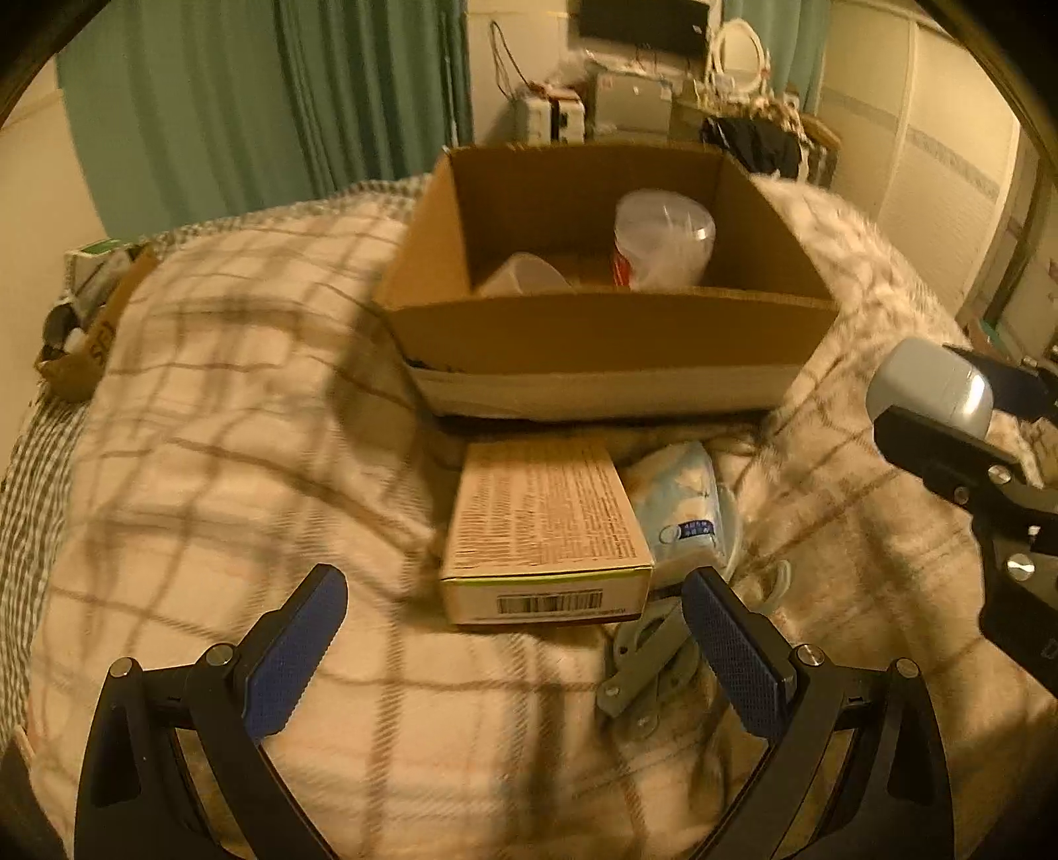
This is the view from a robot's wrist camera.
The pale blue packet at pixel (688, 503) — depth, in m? ~0.169 m
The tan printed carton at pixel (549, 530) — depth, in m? ~0.153 m
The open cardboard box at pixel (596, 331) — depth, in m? ~0.163 m
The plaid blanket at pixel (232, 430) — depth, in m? ~0.157 m
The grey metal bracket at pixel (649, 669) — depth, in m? ~0.143 m
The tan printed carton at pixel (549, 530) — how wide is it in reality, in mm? ~74 mm
